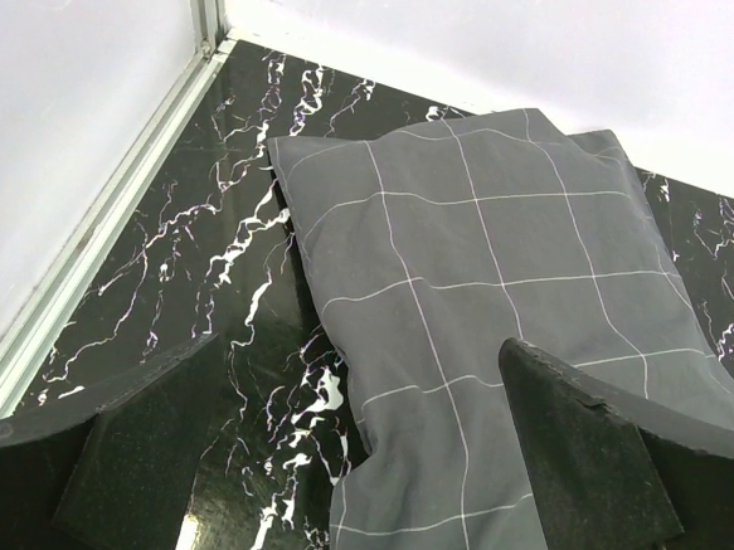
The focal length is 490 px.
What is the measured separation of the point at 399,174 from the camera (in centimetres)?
45.4

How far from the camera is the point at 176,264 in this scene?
1.534 ft

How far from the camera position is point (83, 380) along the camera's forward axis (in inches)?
15.81

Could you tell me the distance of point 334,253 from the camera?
41.7 cm

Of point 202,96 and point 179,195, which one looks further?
point 202,96

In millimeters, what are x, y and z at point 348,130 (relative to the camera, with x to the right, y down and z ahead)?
(-22, -173, 592)

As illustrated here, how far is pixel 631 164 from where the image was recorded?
60.3 centimetres

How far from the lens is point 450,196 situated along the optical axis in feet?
1.49

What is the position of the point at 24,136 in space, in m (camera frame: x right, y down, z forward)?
(-0.280, -0.113, 0.401)

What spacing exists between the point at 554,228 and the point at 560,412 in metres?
0.39

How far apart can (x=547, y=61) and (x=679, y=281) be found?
0.30 metres

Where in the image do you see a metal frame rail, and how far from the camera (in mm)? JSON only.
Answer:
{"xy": [103, 223], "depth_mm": 479}

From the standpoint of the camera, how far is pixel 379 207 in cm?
42.9

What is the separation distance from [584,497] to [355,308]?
0.29m

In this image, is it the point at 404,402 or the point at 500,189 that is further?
the point at 500,189

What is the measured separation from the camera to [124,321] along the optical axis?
43.2 cm

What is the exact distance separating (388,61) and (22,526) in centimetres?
65.9

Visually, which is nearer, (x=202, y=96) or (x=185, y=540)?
(x=185, y=540)
